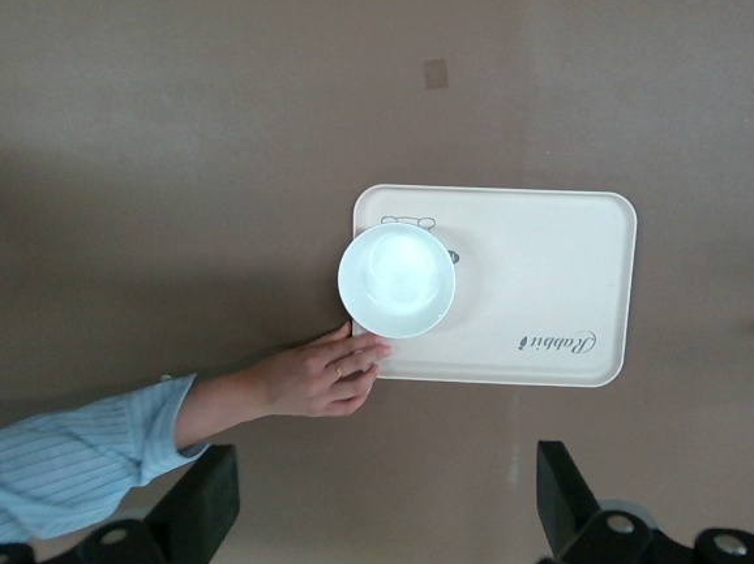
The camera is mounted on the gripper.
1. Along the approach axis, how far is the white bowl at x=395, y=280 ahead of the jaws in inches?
14.8 in
